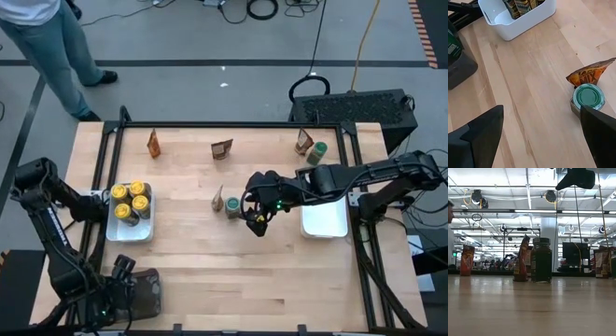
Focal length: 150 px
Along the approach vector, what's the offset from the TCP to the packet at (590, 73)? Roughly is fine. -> 17 cm.
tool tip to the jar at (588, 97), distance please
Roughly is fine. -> 14 cm.
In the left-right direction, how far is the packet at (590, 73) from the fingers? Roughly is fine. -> Right 11 cm.
